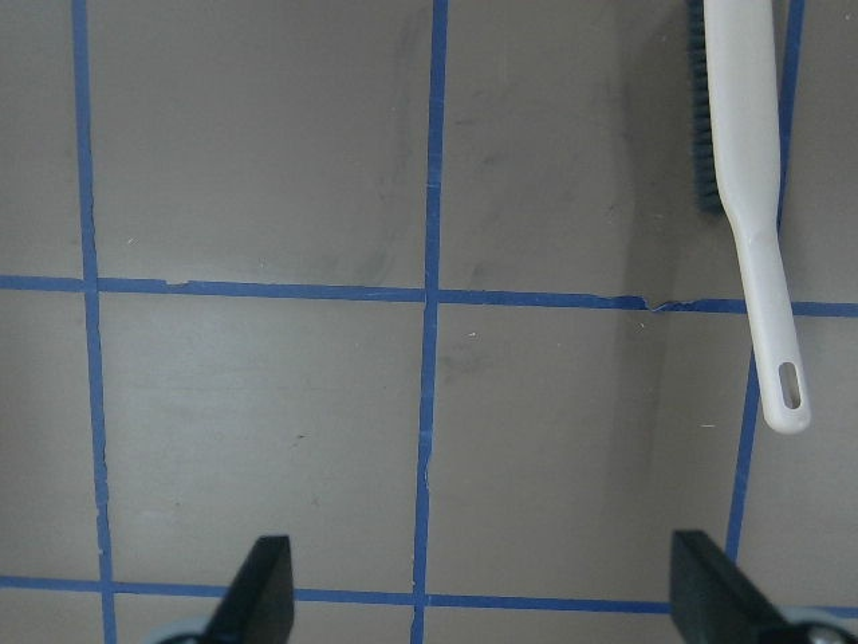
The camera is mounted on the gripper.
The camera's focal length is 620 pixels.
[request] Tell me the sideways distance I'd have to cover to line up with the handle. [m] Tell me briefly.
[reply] Probably 0.194m to the right.
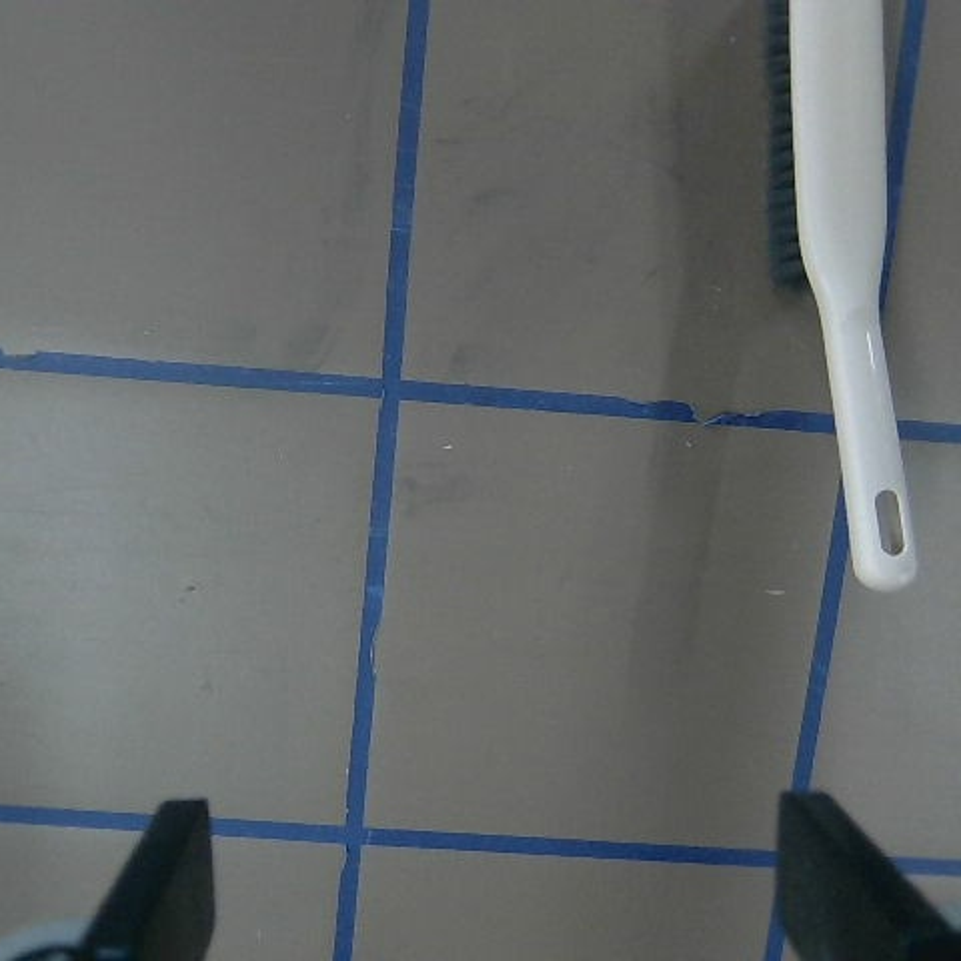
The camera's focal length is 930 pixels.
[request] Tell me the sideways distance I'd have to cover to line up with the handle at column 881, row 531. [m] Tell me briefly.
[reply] Probably 0.185m to the right.
